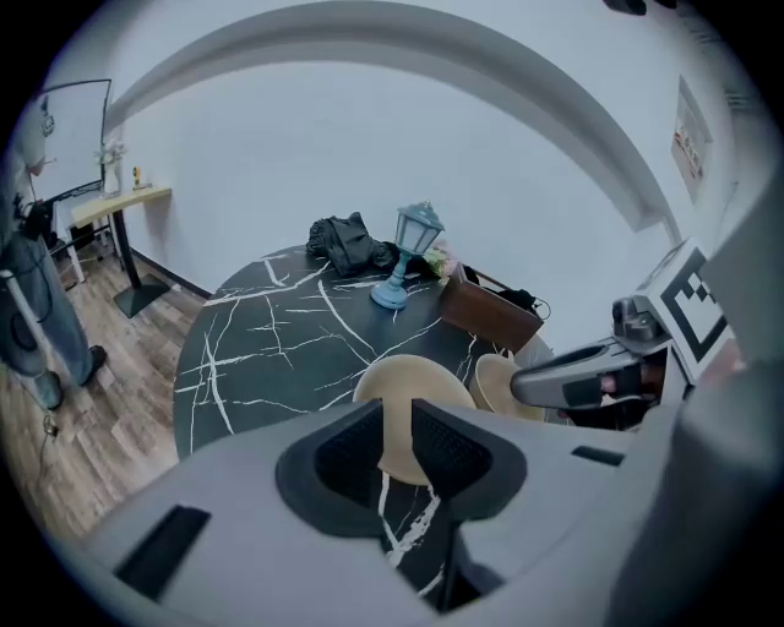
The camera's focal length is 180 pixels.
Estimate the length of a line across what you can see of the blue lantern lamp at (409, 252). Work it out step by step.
Actual span ≈ 19.1 cm
Edges: (391, 307), (427, 201)
Span in the image = √((427 − 391)² + (307 − 201)²) = 112 px
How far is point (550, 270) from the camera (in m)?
0.612
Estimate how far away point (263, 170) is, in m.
0.519
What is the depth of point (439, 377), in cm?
18.9
